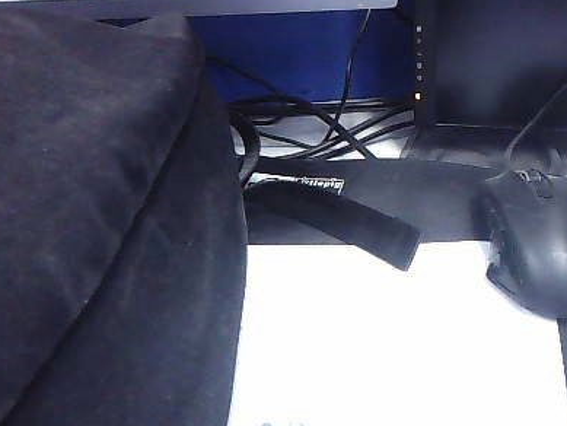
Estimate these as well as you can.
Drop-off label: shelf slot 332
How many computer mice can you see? I can see one computer mouse.
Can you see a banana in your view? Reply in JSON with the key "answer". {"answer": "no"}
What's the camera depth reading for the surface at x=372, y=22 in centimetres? 54.7 centimetres
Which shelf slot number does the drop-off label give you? The label gives shelf slot 332.
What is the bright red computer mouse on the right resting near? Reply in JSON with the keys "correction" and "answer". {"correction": "the mouse is black, not bright red", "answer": "a white surface"}
